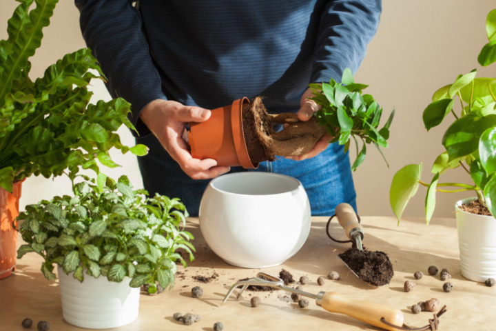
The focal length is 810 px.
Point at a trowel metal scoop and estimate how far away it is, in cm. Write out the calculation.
Pixel: (357, 240)
Opposite edges: (337, 206), (384, 285)
Apparent size = √((384 − 337)² + (285 − 206)²) = 92 px
Actual size ≈ 15.6 cm
Depth = focal length × actual size ÷ apparent size = 810 × 15.6 ÷ 92 = 137.3 cm
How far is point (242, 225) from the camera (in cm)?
126.6
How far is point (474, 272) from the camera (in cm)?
126.6
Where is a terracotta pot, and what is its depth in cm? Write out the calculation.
Pixel: (222, 136)
Opposite edges: (219, 165), (224, 106)
Apparent size = √((224 − 219)² + (165 − 106)²) = 59 px
Actual size ≈ 10.0 cm
Depth = focal length × actual size ÷ apparent size = 810 × 10.0 ÷ 59 = 137.3 cm
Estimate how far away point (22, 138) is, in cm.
116.0
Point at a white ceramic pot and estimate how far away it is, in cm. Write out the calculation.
Pixel: (254, 218)
Opposite edges: (199, 217), (311, 220)
Apparent size = √((311 − 199)² + (220 − 217)²) = 112 px
Actual size ≈ 17.8 cm
Depth = focal length × actual size ÷ apparent size = 810 × 17.8 ÷ 112 = 128.7 cm
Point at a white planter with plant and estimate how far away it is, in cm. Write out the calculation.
Pixel: (107, 245)
Opposite edges: (18, 251), (192, 237)
Apparent size = √((192 − 18)² + (251 − 237)²) = 175 px
Actual size ≈ 23.8 cm
Depth = focal length × actual size ÷ apparent size = 810 × 23.8 ÷ 175 = 110.2 cm
